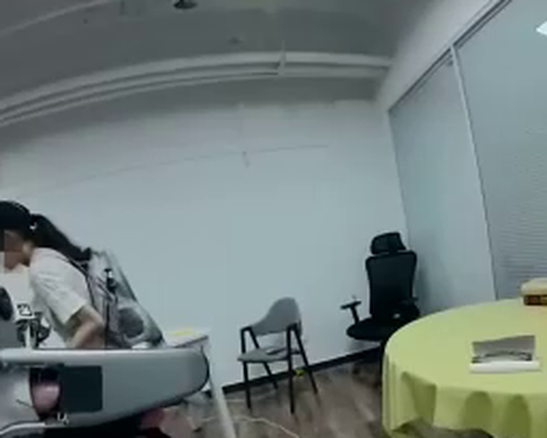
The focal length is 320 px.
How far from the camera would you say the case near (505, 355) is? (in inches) around 22.6 in
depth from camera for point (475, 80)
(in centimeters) around 176.5 cm
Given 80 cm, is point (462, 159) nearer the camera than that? nope
